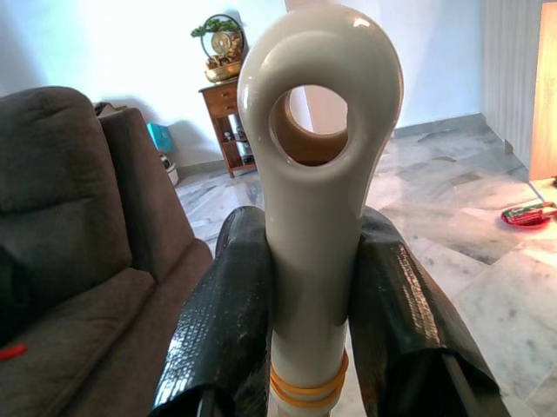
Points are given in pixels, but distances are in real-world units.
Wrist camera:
How long would a straight line from pixel (79, 183) to pixel (300, 232) be? Round it. -> approx. 33 in
How far would I have to move to get from the broom handle seen at (318, 173) to pixel (172, 260) in a straight line? Round it. -> approx. 36 in
How much larger is the depth of pixel (136, 169) than that of the broom handle seen at (318, 173)? Round it. -> approx. 31 in
How far back from the lens is pixel (79, 183)? Round it. -> approx. 30 in
Tell me if pixel (300, 232) is nearer to the camera than 1.4 in. Answer yes or no. -> no
